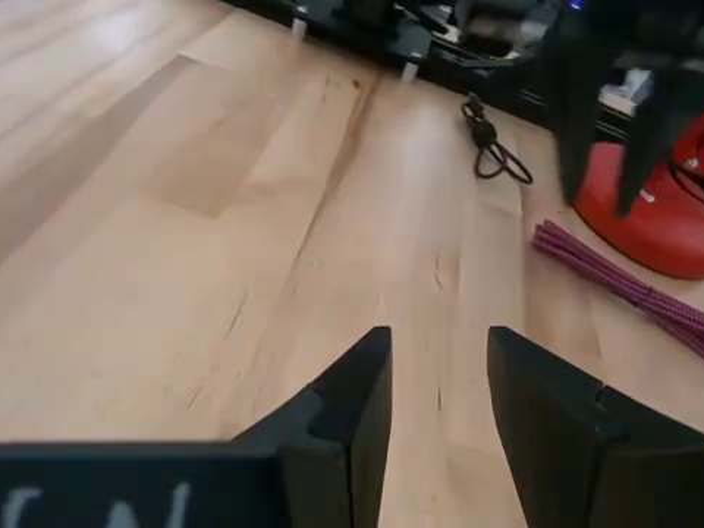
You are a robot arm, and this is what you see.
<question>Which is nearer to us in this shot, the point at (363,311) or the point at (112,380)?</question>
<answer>Closer: the point at (112,380)</answer>
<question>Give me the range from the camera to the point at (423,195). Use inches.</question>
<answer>It's 12.8 inches away.</answer>
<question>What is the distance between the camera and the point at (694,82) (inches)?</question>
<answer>Close to 8.2 inches.</answer>
